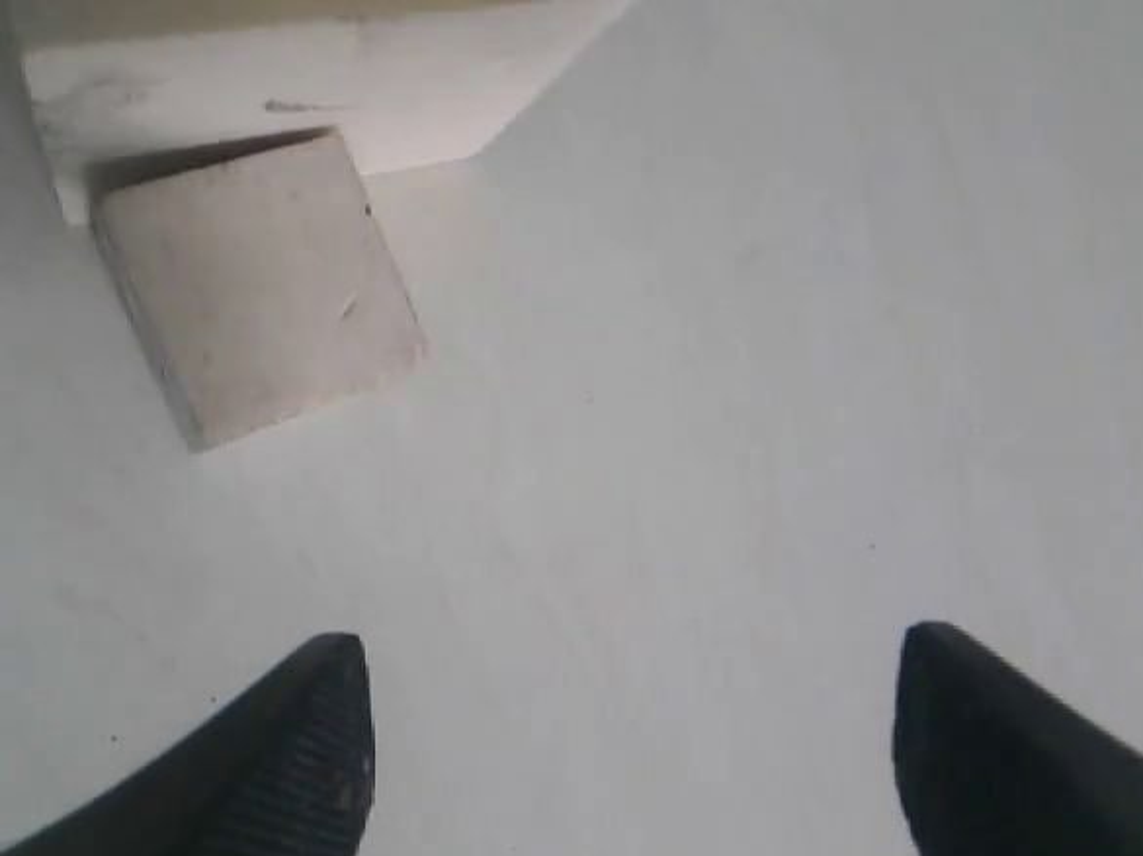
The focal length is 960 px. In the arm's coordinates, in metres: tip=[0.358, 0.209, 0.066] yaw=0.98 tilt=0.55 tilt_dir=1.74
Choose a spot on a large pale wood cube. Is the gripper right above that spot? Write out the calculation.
Large pale wood cube: pixel (419, 79)
Where the gripper would land: (443, 591)
Error right in the image: about -0.020 m
Error up in the image: about 0.088 m
Image right, in the arm's axes = (cos(yaw), sin(yaw)) = (cos(0.98), sin(0.98)) = (0.557, 0.830)
Image up, in the arm's axes = (-sin(yaw), cos(yaw)) = (-0.830, 0.557)
Move = error right * image right + error up * image up = -0.020 * (0.557, 0.830) + 0.088 * (-0.830, 0.557) = (-0.084, 0.032) m
Goal = tip + move = (0.358, 0.209) + (-0.084, 0.032) = (0.274, 0.241) m
Distance to move = sqrt((-0.084)^2 + 0.032^2) = 0.090 m
Lined up (within 0.02 m)? 0.090 >= 0.02, so no
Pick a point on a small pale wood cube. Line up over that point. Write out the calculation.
Small pale wood cube: pixel (254, 268)
Where the gripper would land: (443, 591)
Error right in the image: about -0.042 m
Error up in the image: about 0.059 m
Image right, in the arm's axes = (cos(yaw), sin(yaw)) = (cos(0.98), sin(0.98)) = (0.557, 0.830)
Image up, in the arm's axes = (-sin(yaw), cos(yaw)) = (-0.830, 0.557)
Move = error right * image right + error up * image up = -0.042 * (0.557, 0.830) + 0.059 * (-0.830, 0.557) = (-0.072, -0.002) m
Goal = tip + move = (0.358, 0.209) + (-0.072, -0.002) = (0.286, 0.207) m
Distance to move = sqrt((-0.072)^2 + (-0.002)^2) = 0.072 m
Lined up to begin with (within 0.02 m)? 0.072 >= 0.02, so no
